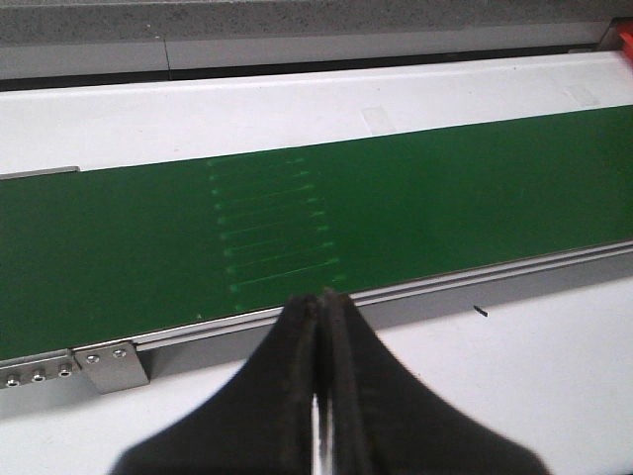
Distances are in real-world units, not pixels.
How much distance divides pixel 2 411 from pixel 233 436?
35.5 cm

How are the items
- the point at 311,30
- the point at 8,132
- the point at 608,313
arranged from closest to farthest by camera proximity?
the point at 608,313 → the point at 8,132 → the point at 311,30

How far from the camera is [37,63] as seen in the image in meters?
0.522

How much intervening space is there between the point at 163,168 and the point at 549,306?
0.345 metres

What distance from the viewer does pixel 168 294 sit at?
32.1 centimetres

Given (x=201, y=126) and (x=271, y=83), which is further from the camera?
(x=271, y=83)

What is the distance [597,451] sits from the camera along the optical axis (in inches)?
13.71

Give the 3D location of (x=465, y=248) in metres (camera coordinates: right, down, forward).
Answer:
(0.111, 0.025, 0.365)

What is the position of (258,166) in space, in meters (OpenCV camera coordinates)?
(-0.049, -0.040, 0.402)

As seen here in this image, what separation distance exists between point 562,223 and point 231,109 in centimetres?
35.4

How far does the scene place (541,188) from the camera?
412 mm

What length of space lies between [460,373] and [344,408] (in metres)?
0.336

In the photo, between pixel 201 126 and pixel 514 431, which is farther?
pixel 201 126

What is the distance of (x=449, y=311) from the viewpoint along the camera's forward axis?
411 mm

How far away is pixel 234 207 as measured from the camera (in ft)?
1.224

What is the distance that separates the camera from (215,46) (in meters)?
0.550

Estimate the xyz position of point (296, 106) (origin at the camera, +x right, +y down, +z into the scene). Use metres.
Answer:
(-0.024, -0.126, 0.560)

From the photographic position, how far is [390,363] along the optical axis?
8.2 centimetres

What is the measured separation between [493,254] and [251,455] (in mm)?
338

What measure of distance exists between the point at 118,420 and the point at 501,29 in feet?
1.984

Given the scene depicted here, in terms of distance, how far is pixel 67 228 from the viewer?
0.348 meters

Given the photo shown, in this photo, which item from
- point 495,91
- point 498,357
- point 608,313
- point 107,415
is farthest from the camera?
point 495,91
